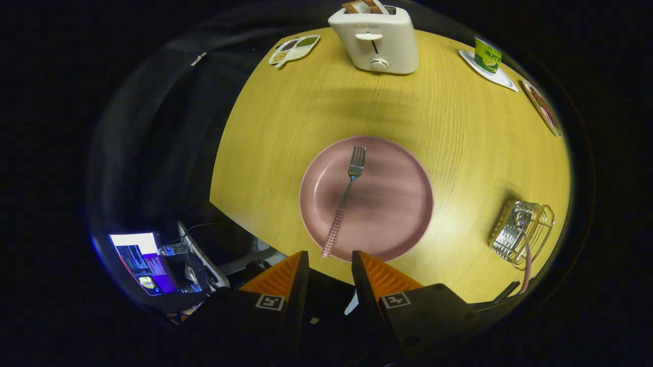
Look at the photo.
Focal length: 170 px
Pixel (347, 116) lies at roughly 27.1 cm from the camera.
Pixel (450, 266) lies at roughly 20.1 cm from the camera.
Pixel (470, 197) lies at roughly 19.3 cm from the camera.
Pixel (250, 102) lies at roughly 36.9 cm from the camera.
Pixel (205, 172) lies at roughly 72.4 cm from the camera.
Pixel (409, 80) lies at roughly 22.2 cm from the camera.
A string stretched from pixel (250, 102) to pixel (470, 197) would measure 56.1 cm.
